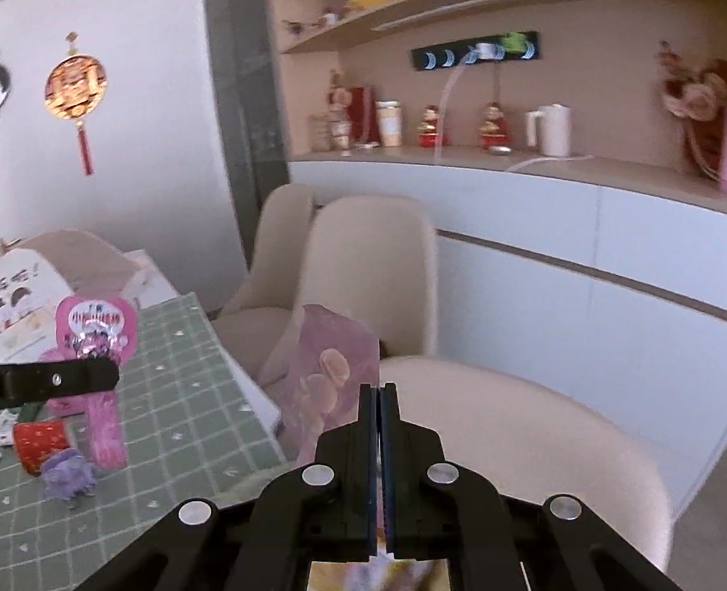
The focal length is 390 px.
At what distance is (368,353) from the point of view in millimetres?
139

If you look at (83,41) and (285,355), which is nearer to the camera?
(285,355)

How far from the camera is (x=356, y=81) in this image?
148.7 centimetres

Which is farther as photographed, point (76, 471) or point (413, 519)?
point (76, 471)

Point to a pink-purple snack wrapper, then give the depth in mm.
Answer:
(320, 373), 155 mm

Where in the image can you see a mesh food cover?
[21,291]

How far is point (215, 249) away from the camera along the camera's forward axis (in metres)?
2.353

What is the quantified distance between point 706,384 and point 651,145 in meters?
0.581

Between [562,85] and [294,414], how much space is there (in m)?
1.089

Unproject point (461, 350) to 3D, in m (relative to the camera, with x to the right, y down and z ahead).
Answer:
(0.290, 0.163, 1.139)

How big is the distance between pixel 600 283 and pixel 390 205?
0.526 m

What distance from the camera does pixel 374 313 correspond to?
1048mm

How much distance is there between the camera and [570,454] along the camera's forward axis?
0.248 meters

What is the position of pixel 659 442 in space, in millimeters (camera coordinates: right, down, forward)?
(689, 342, 678)

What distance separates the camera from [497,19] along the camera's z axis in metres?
0.907

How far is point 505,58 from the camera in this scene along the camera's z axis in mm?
928

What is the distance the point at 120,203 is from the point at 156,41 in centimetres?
98.1

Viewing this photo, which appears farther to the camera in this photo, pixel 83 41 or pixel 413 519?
pixel 83 41

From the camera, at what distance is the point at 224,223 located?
233.2 centimetres
